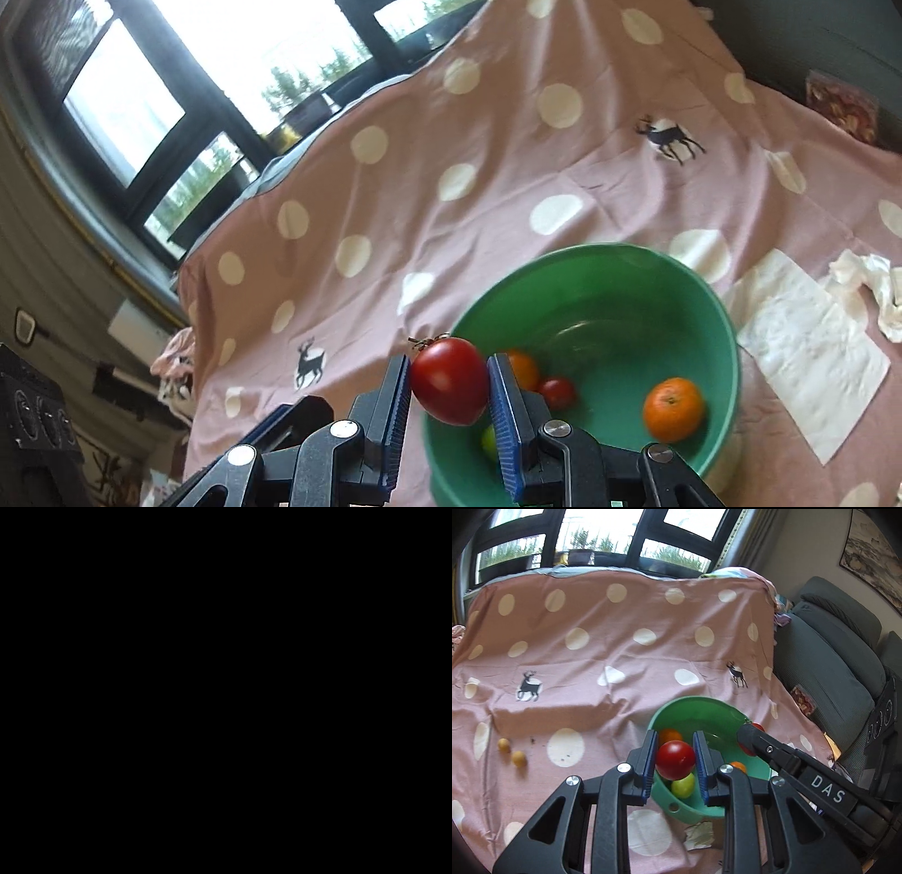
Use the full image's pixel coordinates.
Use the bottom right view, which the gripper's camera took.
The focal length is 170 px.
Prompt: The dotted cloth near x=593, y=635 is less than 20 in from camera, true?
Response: yes

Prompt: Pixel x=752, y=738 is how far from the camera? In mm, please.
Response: around 117 mm

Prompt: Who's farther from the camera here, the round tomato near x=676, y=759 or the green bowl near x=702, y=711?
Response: the green bowl

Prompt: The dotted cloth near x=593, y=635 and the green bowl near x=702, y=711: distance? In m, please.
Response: around 0.347 m

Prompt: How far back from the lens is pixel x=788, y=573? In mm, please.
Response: around 844 mm

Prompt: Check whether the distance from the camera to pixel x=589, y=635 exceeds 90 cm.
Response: no

